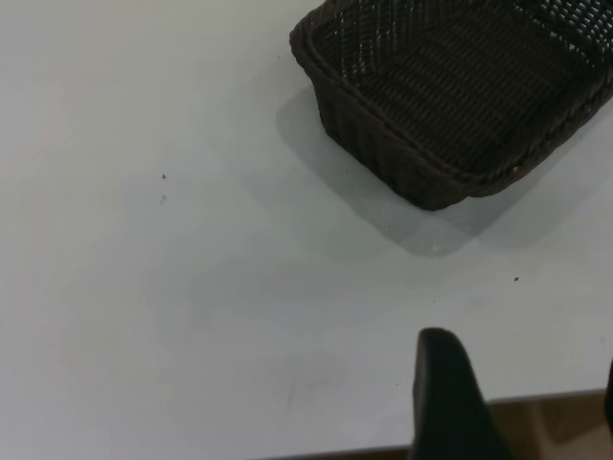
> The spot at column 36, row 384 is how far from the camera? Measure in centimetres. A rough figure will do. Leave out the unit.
42
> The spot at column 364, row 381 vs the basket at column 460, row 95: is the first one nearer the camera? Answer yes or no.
yes
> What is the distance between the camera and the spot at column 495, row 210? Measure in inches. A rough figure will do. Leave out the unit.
19
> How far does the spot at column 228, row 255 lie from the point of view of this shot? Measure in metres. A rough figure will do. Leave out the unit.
0.47
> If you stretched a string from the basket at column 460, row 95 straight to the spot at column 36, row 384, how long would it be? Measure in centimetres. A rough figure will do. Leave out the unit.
42
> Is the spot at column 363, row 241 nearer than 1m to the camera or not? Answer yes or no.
yes
